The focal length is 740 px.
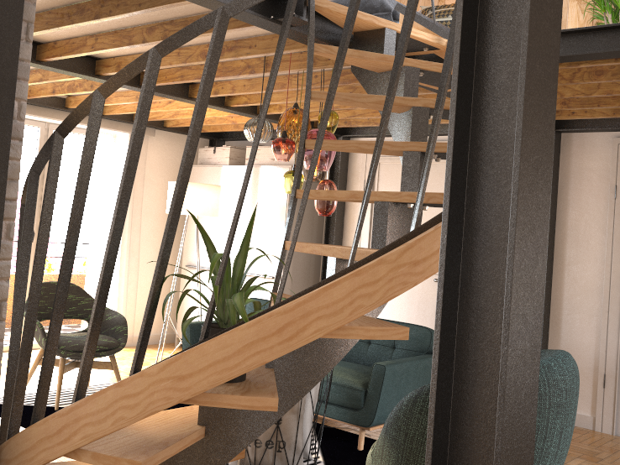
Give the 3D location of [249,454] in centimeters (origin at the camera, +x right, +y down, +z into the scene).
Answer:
(-33, 124, 423)

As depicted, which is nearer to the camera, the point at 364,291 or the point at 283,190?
the point at 364,291

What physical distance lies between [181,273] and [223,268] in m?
6.07

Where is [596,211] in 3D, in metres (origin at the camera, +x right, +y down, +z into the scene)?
(2.29, -0.17, 5.89)

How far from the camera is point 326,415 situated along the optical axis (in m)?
4.98

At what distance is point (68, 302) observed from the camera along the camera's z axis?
5.96m

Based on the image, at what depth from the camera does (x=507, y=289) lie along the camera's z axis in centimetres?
120

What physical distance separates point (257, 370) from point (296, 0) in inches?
50.2

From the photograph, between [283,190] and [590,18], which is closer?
[590,18]

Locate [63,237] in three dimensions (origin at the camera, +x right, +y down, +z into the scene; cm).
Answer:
(-251, 5, 765)

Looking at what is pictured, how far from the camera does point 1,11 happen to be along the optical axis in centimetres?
247

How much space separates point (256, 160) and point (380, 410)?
141 inches

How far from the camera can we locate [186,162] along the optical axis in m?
2.32

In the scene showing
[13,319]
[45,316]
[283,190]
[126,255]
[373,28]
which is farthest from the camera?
[126,255]

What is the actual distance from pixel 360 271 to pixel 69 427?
104cm

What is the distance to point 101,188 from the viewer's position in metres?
7.65

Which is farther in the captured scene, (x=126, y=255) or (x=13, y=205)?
(x=126, y=255)

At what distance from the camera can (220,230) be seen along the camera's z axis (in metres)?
7.88

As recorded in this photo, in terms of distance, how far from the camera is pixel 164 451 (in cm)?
244

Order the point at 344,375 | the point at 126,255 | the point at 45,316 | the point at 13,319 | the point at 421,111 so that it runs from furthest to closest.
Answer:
the point at 126,255, the point at 45,316, the point at 344,375, the point at 421,111, the point at 13,319

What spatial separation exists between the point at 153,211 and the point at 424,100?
5.37 m

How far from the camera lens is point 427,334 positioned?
5216 millimetres

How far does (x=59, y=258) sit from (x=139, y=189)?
1.08m
